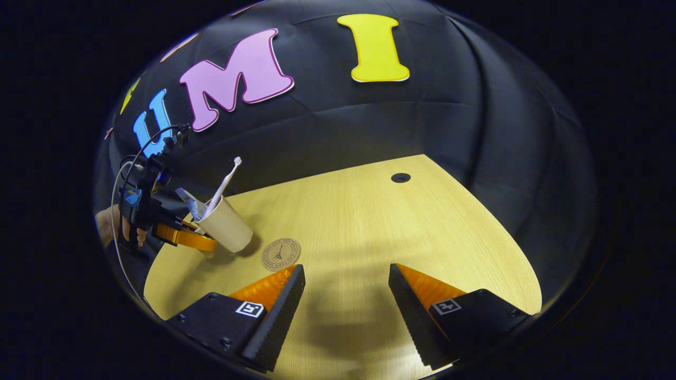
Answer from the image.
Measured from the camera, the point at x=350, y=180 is 499 mm away.
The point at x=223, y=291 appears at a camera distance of 229 mm.
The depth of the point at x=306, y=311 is 189 mm.
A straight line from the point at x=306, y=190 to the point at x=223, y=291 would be 395 mm long.
